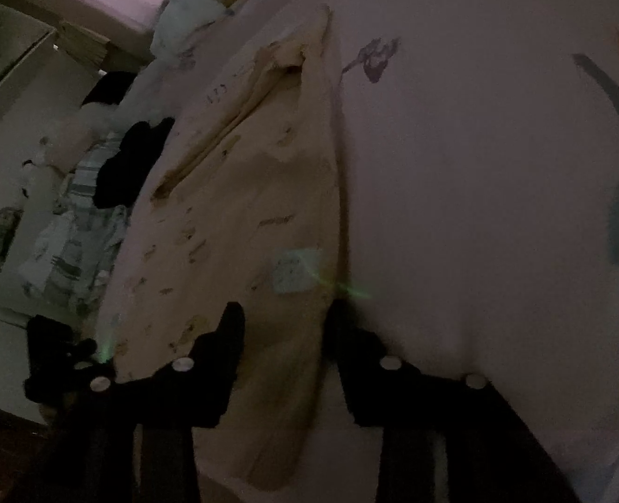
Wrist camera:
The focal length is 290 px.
Prompt: Tell me whether the white label located at (297, 269) is closer to the camera than pixel (304, 415). (yes/no)
Response: no

Prompt: Checking: how far is pixel (496, 212) from my camera right now?
Response: 82 mm

Prompt: Estimate depth: pixel (315, 408).
Response: 102 mm

Prompt: Estimate the camera's range to pixel (283, 466).
Response: 97 mm

